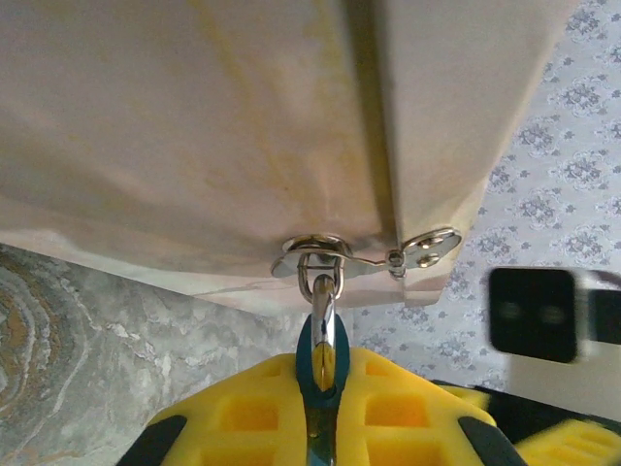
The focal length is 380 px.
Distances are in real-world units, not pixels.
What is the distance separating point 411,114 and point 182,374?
5.90 inches

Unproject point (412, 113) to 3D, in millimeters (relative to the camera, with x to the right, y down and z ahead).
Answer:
(17, -19, 61)

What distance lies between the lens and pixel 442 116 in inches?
2.44

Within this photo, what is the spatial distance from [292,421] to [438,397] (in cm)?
2.7

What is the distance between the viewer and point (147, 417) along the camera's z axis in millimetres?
142

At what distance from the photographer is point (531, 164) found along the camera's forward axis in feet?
1.955

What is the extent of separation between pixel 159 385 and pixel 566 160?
653 millimetres

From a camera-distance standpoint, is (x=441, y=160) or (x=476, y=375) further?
(x=476, y=375)

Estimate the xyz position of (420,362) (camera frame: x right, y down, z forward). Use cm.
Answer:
(18.4, 21.2, 62.0)

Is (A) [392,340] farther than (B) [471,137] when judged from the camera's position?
Yes

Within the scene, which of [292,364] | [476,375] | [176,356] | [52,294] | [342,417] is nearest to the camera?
[342,417]

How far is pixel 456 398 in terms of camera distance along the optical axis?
6.9 centimetres

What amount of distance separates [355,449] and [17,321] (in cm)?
9.2

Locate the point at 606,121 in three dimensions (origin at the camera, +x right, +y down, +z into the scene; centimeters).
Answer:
(45.2, -16.8, 57.0)

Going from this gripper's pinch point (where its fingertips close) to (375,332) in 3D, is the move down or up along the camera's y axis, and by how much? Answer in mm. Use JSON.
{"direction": "down", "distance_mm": 133}

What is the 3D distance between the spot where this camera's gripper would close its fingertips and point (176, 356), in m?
0.091

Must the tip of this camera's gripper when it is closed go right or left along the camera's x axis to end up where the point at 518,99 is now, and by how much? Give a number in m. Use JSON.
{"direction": "right", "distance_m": 0.031}

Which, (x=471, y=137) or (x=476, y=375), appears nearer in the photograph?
(x=471, y=137)

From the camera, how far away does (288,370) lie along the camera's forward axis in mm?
81

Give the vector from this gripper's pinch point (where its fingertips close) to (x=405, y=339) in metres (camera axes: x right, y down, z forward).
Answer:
(0.158, 0.141, 0.535)

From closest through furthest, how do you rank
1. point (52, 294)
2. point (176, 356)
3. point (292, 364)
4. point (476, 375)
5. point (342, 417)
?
point (342, 417) < point (292, 364) < point (52, 294) < point (176, 356) < point (476, 375)

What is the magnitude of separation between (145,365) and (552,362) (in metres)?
0.153

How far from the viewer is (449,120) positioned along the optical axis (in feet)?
0.205

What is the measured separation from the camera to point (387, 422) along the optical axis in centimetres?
7.0

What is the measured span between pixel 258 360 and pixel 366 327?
42.7cm

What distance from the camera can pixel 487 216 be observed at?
0.610 meters

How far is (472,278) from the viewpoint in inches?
24.01
